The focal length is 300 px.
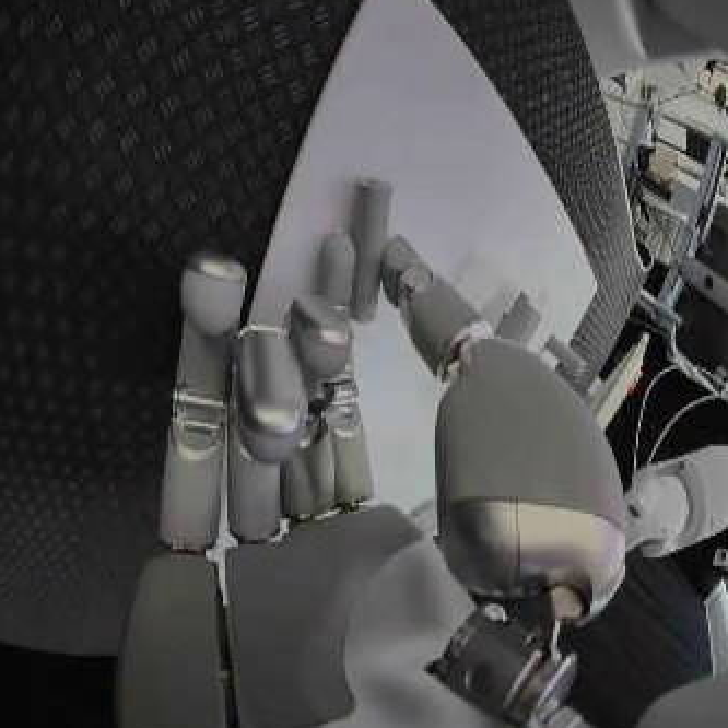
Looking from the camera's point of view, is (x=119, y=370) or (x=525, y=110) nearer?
(x=119, y=370)

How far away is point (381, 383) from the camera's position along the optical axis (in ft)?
0.605

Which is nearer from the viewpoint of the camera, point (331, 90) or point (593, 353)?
point (331, 90)

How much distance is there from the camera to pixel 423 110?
0.350 feet

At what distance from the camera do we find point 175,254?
9.6cm

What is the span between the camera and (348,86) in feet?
0.293

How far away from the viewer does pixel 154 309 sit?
10.1cm

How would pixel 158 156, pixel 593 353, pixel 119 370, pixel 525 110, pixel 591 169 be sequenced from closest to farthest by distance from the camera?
1. pixel 158 156
2. pixel 119 370
3. pixel 525 110
4. pixel 591 169
5. pixel 593 353

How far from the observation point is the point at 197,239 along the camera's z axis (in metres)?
0.097

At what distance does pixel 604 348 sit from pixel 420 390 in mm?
554

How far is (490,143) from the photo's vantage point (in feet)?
0.429

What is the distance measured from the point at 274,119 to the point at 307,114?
0.49 inches

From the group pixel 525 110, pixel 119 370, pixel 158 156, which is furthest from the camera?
pixel 525 110

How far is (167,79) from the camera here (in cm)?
6.6

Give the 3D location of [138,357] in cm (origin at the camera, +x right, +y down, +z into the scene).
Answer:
(-9.9, -0.1, 10.7)

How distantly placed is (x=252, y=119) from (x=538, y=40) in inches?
6.49

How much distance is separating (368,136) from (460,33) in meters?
0.063

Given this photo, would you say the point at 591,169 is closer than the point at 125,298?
No

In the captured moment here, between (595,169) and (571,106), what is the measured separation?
0.082 m

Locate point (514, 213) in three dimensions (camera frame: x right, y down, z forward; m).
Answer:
(0.099, -0.078, 0.164)

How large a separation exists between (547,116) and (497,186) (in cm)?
6.2

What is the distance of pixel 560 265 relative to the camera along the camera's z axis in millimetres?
225

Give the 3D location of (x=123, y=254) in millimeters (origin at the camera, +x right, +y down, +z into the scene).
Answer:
(-92, -31, 86)
